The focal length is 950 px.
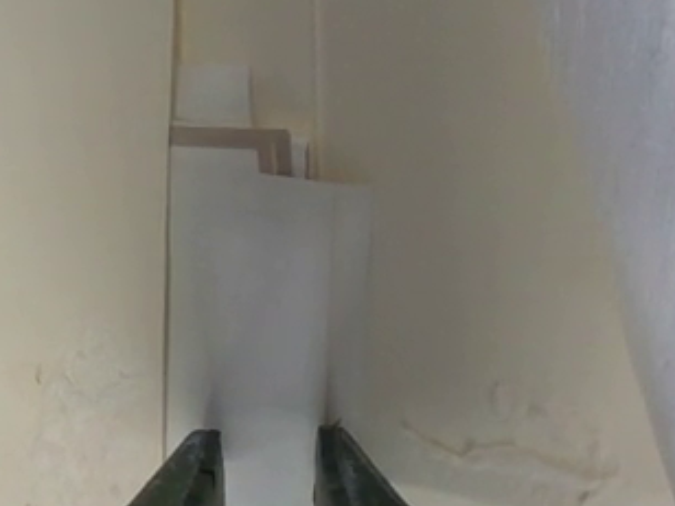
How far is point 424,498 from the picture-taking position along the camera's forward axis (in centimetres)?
15.4

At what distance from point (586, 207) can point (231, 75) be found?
0.167 ft

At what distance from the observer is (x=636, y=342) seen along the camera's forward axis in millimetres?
136

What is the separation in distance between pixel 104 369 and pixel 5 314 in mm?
19

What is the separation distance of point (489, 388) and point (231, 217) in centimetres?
4.6

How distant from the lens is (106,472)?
0.165m

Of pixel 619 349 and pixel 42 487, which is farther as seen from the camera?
pixel 42 487

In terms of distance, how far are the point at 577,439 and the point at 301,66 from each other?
6.9cm

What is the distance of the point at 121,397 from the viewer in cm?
15.8

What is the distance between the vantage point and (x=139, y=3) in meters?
0.129

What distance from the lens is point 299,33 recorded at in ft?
0.416

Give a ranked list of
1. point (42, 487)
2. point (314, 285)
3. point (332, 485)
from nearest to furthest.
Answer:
1. point (332, 485)
2. point (314, 285)
3. point (42, 487)

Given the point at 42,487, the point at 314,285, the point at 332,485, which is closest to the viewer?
the point at 332,485

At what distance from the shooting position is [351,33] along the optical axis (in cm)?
12.6

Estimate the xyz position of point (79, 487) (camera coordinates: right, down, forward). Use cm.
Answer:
(-4.7, 4.3, 16.8)

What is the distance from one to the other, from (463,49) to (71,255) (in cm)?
6.8

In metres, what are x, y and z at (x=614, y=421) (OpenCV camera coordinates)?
(0.041, 0.025, 0.141)

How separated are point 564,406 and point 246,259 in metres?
0.052

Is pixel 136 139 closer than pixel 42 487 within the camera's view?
Yes

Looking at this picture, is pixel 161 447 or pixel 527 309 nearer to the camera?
pixel 527 309

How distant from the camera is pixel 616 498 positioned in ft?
0.481

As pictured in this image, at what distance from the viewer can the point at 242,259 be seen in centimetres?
14.2

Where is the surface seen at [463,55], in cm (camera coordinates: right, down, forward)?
(1.6, -2.5, 12.4)
